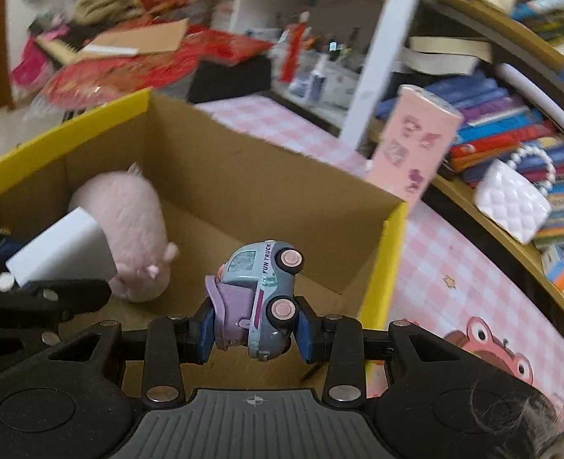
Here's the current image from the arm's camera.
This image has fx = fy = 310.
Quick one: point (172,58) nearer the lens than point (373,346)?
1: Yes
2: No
2
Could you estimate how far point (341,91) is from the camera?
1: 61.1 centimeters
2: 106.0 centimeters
1
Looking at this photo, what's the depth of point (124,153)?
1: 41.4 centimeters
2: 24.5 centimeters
2
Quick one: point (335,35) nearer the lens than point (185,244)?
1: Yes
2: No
2
